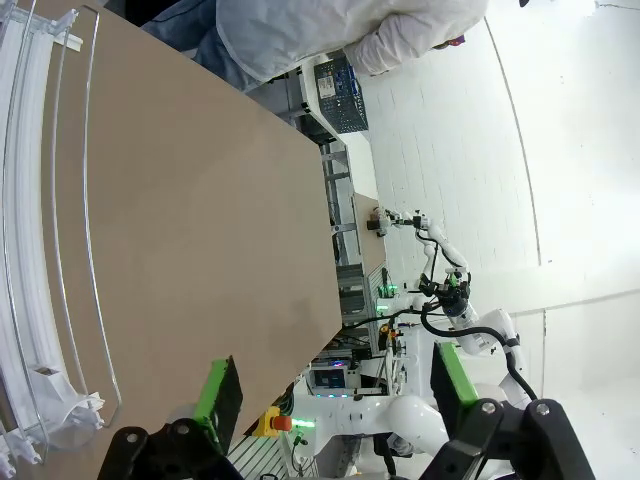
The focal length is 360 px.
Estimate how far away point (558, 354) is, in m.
3.659
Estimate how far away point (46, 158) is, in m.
0.257
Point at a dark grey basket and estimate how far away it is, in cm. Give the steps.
Pixel: (343, 110)
Endpoints: (319, 102), (360, 91)
Size in pixels = sqrt((360 - 319)**2 + (102 - 91)**2) = 42 px
Real size ~ 15.0 cm
Depth = focal length * real size / size in pixels = 360 * 15.0 / 42 = 128.6 cm
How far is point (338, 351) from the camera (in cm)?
276.2
